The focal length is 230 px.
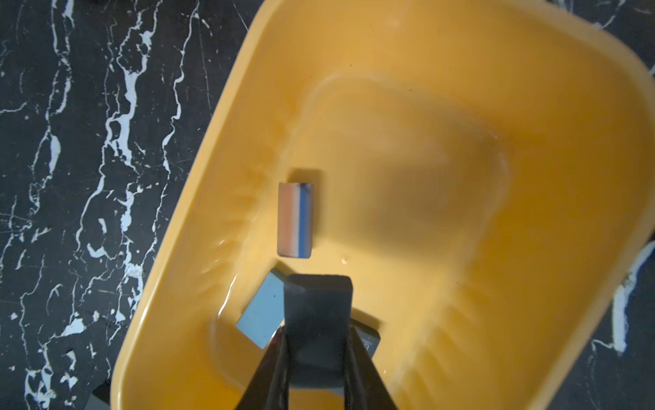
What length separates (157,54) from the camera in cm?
16.3

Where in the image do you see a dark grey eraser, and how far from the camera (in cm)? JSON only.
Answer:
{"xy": [317, 305], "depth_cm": 7.6}

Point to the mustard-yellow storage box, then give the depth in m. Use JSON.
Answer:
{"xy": [531, 248], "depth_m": 0.116}

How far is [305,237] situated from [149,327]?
0.086 meters

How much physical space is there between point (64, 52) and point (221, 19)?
12.3cm

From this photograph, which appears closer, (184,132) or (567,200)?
(567,200)

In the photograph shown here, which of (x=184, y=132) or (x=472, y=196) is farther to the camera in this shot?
(x=184, y=132)

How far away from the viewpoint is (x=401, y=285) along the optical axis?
0.152m

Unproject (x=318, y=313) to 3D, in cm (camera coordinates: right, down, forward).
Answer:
(0.0, 3.3, 7.7)

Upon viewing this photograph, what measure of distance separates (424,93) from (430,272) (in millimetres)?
105

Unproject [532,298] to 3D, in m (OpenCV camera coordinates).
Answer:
(0.099, 0.040, 0.106)

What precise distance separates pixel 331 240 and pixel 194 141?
11.6 cm

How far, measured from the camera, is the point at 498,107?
0.403 ft

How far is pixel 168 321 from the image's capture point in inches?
4.58

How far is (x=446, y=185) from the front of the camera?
0.476ft

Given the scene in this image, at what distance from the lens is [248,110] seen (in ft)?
0.330

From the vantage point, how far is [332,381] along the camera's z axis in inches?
3.25

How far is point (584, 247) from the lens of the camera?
95 millimetres

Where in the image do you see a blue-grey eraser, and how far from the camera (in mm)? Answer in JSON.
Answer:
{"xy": [260, 316], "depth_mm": 153}

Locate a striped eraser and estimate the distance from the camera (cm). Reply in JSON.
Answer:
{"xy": [295, 219], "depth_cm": 14.2}

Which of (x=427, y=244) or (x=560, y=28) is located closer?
(x=560, y=28)
